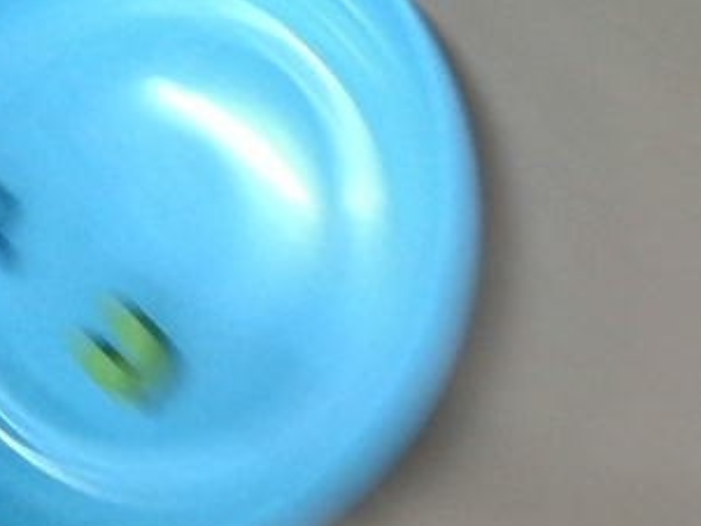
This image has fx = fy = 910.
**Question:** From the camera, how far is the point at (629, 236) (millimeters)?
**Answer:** It's about 248mm away.

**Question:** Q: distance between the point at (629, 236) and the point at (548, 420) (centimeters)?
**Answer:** Best guess: 5.7cm.

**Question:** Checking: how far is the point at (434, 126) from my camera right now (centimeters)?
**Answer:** That's 24.6cm.

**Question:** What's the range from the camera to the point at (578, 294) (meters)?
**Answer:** Somewhere near 0.251m.

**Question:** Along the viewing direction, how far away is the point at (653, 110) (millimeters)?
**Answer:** It's roughly 250mm from the lens.

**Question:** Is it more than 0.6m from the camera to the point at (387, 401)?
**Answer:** no

